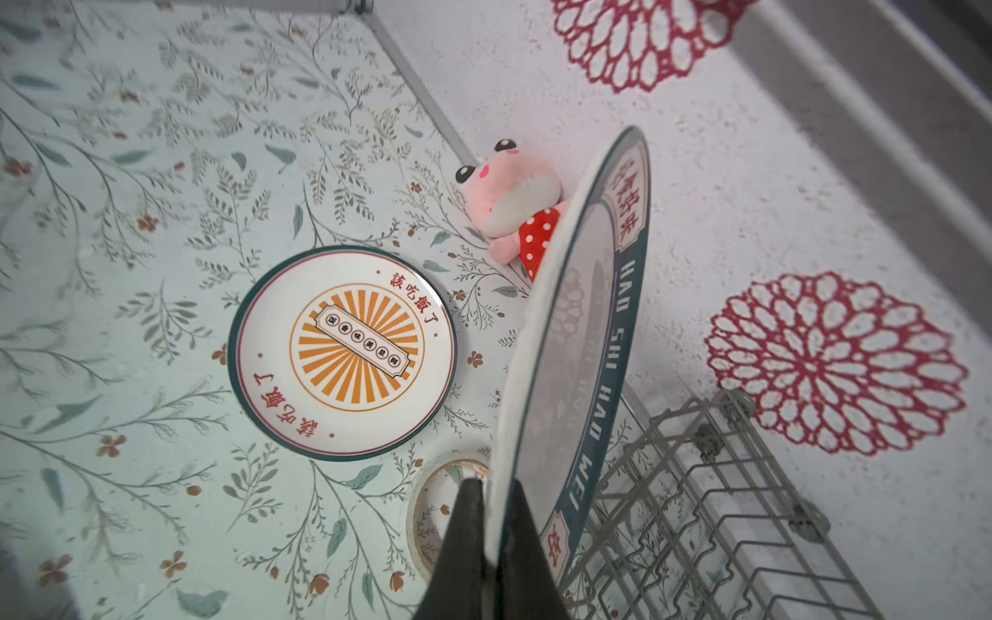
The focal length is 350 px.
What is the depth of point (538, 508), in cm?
13.8
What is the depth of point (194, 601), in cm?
21.5
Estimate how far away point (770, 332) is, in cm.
33.2
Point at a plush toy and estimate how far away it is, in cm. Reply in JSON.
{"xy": [511, 190], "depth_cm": 39.0}
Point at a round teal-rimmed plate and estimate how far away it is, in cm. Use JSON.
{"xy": [342, 352], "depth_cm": 30.7}
